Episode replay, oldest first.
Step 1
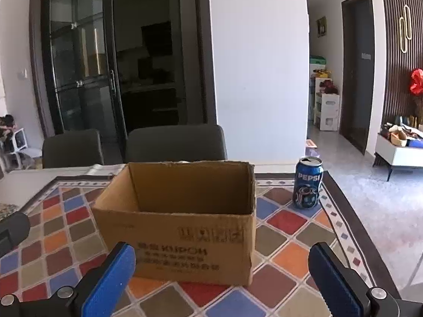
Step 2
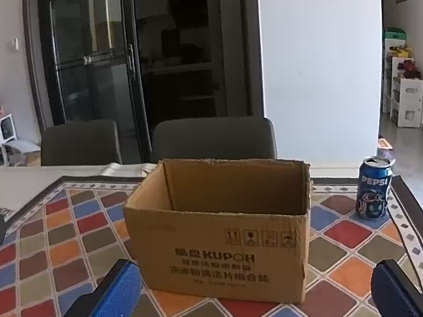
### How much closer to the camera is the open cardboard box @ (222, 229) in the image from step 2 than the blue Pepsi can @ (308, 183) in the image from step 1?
12.9 centimetres

